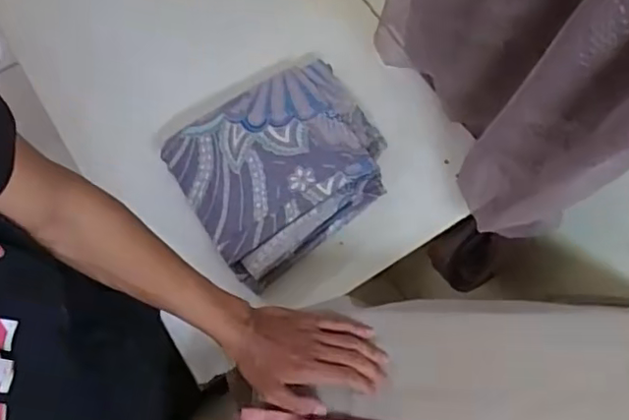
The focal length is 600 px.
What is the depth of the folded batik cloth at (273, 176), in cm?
78.8
